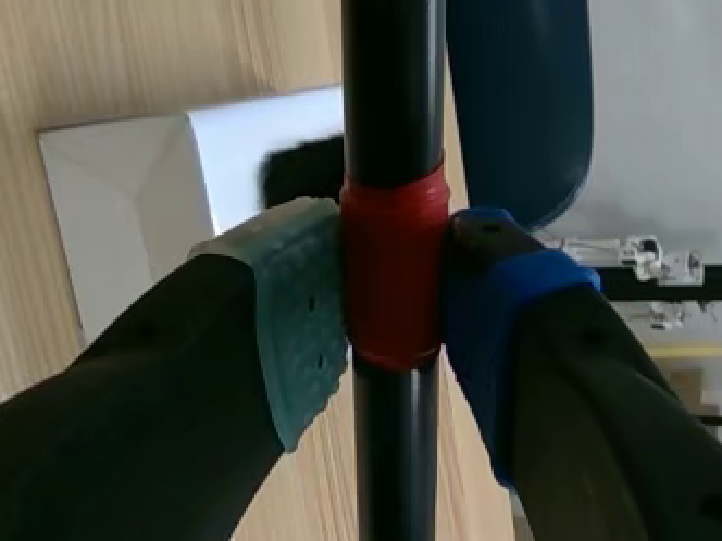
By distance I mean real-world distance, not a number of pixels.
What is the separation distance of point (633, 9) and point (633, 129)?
0.304 metres

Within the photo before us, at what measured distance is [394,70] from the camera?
0.328 ft

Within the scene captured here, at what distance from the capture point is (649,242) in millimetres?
1784

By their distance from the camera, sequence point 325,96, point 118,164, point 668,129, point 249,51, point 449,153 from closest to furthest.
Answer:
1. point 118,164
2. point 325,96
3. point 249,51
4. point 449,153
5. point 668,129

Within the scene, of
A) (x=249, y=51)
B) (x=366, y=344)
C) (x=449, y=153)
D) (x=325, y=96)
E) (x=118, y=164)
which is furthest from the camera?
(x=449, y=153)

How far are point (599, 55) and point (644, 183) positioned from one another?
14.76 inches

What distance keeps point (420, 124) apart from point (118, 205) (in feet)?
0.796

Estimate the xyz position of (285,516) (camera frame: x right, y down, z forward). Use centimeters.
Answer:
(-3.8, 12.9, 46.8)

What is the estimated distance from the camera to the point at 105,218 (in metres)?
0.333

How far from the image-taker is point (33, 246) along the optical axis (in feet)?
1.118

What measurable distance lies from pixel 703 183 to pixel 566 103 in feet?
4.154

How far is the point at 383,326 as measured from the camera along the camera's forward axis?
11.5cm

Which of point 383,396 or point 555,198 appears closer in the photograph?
point 383,396

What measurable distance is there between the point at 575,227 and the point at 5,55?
1.842 meters

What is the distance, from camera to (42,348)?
1.130 ft

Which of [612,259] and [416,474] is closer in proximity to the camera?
[416,474]

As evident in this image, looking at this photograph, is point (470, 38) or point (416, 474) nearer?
point (416, 474)

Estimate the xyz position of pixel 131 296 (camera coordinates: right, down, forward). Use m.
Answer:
(-0.086, 0.009, 0.338)

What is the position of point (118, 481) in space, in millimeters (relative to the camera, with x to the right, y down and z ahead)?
(-20, 17, 74)

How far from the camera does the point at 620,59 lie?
1.591m

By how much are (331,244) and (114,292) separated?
24.7 cm

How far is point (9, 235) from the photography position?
0.332 meters

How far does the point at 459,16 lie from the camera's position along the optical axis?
2.125 ft
